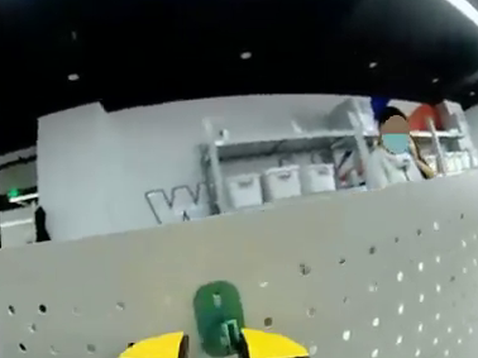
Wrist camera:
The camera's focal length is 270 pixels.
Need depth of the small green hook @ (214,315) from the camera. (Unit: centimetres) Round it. 13
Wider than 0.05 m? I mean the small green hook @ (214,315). Nope
